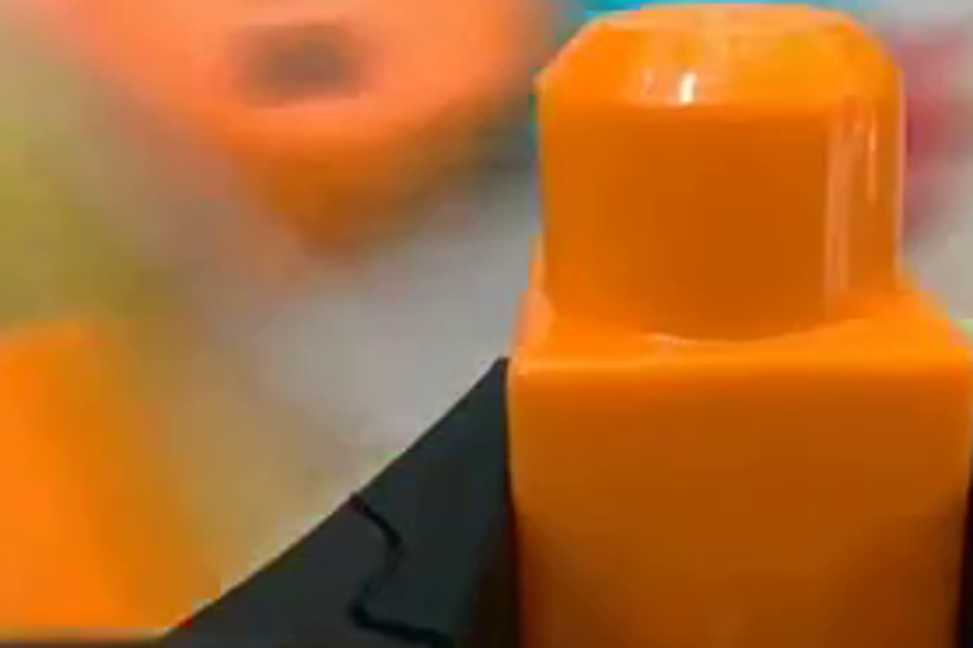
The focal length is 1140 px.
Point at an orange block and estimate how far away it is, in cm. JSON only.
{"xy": [743, 369], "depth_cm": 7.6}
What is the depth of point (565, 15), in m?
0.240
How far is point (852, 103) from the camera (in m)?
0.079
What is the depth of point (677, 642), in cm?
7.9
